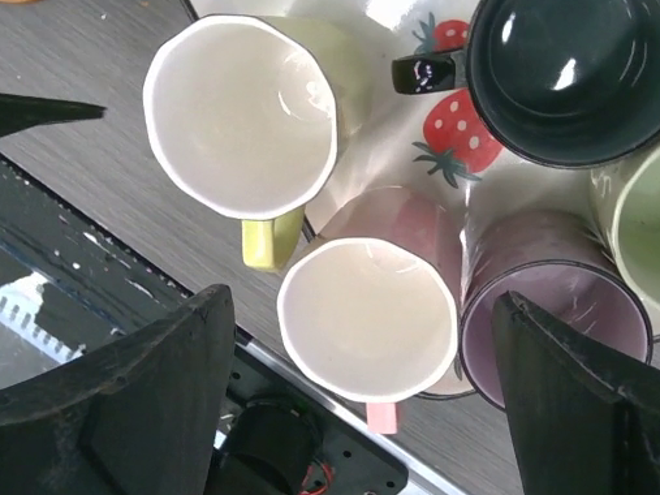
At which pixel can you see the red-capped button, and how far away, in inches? no red-capped button in view
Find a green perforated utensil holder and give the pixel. not in the image
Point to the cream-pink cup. (367, 318)
